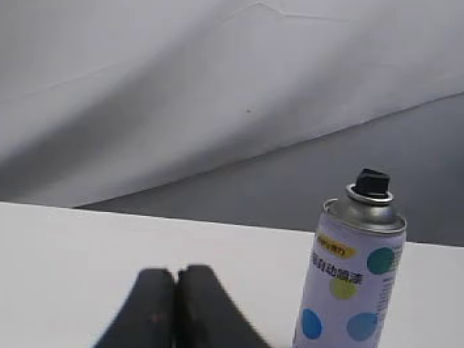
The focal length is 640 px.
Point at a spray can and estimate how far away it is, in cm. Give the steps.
Pixel: (351, 300)
Edge pixels: (308, 268), (392, 289)
Span in pixels = √((392 - 308)² + (289 - 268)²) = 87 px
True span ≈ 5.8 cm
Distance = focal length × true span / span in pixels = 640 × 5.8 / 87 = 42.7 cm
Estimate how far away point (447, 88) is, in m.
0.978
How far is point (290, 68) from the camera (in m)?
0.939
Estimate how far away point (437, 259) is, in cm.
71.1
